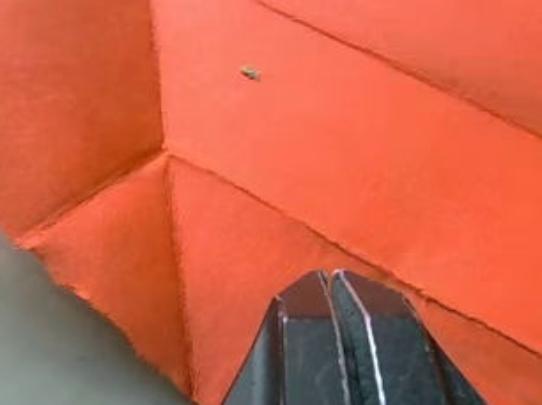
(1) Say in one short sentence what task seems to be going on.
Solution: The gripper seems to be reaching toward a creased sheet of material, perhaps to handle or fold it.
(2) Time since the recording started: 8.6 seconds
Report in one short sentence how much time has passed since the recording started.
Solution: 8.6 seconds have passed since the recording started.
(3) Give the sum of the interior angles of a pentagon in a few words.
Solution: 540 degrees
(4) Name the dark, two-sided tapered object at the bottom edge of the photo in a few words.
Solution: The gripper's fingers
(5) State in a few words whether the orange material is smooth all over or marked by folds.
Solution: Marked by folds
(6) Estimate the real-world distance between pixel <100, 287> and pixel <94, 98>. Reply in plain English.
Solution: From pixel <100, 287> to pixel <94, 98> it is 3.5 centimeters.
